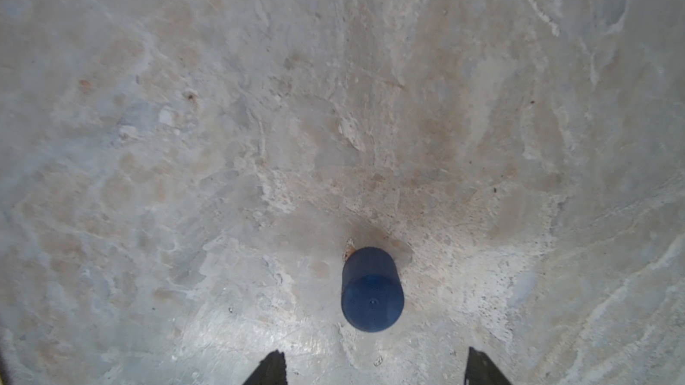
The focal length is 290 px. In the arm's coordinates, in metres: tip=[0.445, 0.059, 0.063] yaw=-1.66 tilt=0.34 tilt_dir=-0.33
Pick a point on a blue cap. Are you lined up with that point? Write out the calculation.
Blue cap: pixel (373, 289)
Where the gripper would land: (367, 332)
Gap right in the image ≈ 0.002 m
Gap up in the image ≈ 0.017 m
Image right, in the arm's axes = (cos(yaw), sin(yaw)) = (cos(-1.66), sin(-1.66)) = (-0.089, -0.996)
Image up, in the arm's axes = (-sin(yaw), cos(yaw)) = (0.996, -0.089)
Move = gap right × image right + gap up × image up = 0.002 × (-0.089, -0.996) + 0.017 × (0.996, -0.089) = (0.017, -0.004) m
New position = tip + move = (0.445, 0.059) + (0.017, -0.004) = (0.462, 0.055) m
Distance to move = √(0.017² + (-0.004)²) = 0.017 m
Lined up (within 0.02 m)? 0.017 < 0.02, so yes
